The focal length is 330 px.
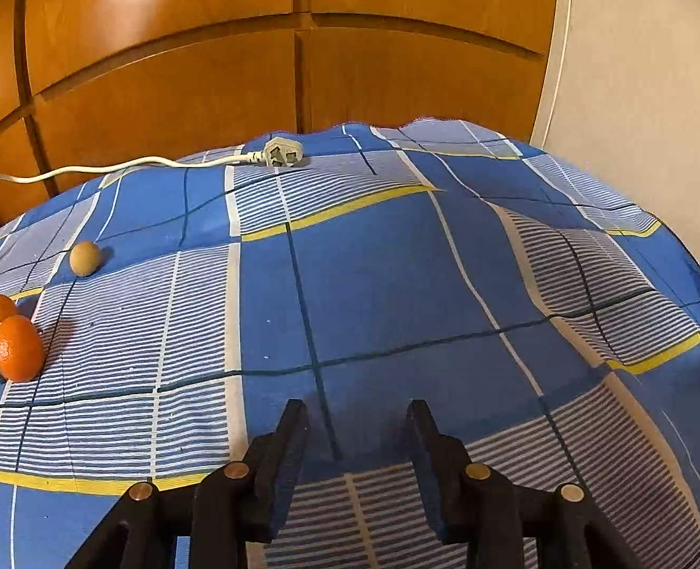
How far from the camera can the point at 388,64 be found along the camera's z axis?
0.348m

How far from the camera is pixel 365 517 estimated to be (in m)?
0.088

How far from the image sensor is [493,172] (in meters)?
0.309

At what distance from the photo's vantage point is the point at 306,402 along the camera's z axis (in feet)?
0.401

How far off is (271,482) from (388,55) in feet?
1.449

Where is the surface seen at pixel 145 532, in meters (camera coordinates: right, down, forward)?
(-0.045, 0.051, 0.044)

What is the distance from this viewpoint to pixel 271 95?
34.2 centimetres

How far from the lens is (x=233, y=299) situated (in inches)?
6.41

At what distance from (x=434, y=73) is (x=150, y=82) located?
1.182 ft

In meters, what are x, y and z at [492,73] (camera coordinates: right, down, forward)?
(0.207, -0.322, 0.378)

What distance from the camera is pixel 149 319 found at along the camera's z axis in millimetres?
153

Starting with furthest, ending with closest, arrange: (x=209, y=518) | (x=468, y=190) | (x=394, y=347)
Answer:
(x=468, y=190)
(x=394, y=347)
(x=209, y=518)

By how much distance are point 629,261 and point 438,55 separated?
34.2cm

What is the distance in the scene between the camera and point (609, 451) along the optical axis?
9.3cm

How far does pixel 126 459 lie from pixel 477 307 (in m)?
0.183

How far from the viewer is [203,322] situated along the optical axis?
0.152 meters

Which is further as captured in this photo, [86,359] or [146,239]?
[146,239]

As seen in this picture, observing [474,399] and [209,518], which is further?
[474,399]

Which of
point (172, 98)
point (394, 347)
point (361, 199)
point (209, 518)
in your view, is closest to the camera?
point (209, 518)

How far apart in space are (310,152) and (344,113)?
0.109 metres

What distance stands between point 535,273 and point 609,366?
0.240 feet

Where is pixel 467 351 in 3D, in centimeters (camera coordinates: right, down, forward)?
(5.5, 3.0, 14.2)

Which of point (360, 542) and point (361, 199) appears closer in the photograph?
point (360, 542)
